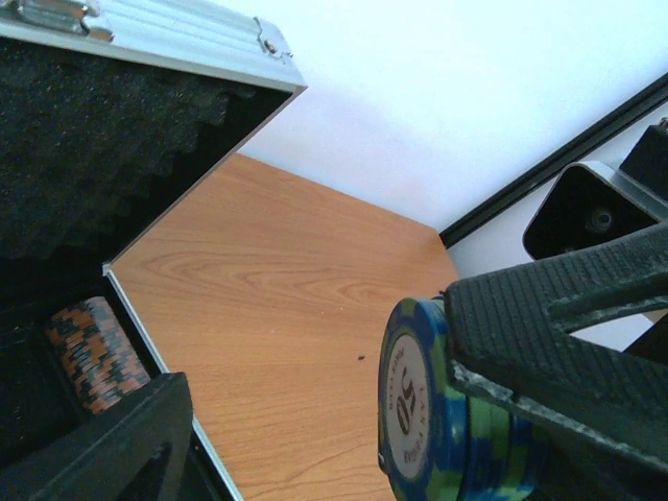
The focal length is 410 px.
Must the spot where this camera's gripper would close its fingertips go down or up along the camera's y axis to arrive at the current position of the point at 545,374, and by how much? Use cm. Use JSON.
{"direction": "up", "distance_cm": 1.8}

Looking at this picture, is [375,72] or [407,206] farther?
[407,206]

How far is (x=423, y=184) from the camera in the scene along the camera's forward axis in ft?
2.32

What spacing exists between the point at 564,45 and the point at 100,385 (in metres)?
0.64

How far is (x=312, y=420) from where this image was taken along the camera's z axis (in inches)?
14.81

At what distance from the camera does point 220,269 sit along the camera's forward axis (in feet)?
1.32

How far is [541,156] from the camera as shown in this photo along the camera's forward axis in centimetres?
73.6

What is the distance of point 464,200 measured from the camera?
79.2cm

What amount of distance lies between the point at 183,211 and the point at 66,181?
0.761ft

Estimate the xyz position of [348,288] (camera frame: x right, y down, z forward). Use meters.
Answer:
(0.023, 0.046, 0.527)

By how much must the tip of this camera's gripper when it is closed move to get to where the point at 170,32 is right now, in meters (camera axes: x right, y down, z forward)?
(-0.047, -0.098, 0.023)

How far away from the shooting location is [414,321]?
0.07 metres

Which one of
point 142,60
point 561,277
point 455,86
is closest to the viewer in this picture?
point 561,277

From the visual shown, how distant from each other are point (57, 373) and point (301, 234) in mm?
322

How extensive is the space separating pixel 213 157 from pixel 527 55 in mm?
501

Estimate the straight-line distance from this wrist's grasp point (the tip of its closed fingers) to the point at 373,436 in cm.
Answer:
35.6

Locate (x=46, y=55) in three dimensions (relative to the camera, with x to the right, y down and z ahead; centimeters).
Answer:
(-8.0, -5.6, 11.4)

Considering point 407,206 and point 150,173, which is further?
point 407,206

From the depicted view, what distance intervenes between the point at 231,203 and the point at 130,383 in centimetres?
26.0

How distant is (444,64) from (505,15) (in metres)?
0.08

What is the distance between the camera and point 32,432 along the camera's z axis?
22.9cm

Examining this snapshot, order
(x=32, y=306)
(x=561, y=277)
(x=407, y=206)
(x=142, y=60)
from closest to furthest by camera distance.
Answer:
(x=561, y=277), (x=142, y=60), (x=32, y=306), (x=407, y=206)

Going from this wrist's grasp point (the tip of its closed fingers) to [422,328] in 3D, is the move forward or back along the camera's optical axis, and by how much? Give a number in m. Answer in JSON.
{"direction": "back", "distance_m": 0.025}

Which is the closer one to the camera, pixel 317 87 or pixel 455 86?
pixel 317 87

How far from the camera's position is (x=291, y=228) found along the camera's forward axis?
1.705ft

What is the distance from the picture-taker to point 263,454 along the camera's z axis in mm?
325

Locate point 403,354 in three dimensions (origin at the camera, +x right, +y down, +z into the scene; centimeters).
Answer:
(1.4, 1.9, 7.8)
